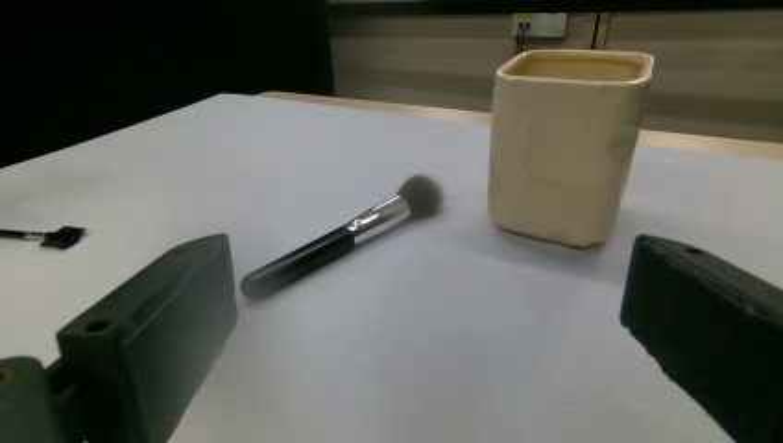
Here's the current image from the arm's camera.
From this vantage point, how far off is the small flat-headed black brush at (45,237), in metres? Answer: about 0.326 m
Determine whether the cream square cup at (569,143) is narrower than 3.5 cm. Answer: nope
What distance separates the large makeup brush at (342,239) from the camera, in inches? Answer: about 10.8 in
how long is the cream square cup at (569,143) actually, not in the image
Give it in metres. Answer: about 0.131 m
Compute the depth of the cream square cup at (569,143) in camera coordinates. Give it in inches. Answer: about 8.8 in
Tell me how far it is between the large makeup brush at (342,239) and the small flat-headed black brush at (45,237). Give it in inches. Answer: about 10.1 in
